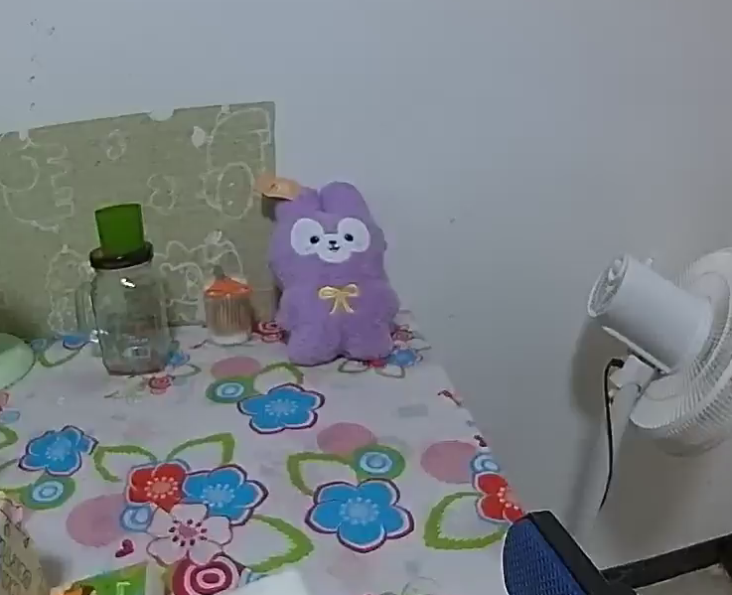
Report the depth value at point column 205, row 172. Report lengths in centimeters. about 74.5 centimeters
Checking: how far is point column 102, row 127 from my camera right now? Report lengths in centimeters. about 69.8 centimeters
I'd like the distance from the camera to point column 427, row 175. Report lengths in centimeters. about 80.0 centimeters
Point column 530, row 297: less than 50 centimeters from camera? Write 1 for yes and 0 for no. 0
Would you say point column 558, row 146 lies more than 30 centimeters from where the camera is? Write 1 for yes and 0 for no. 1
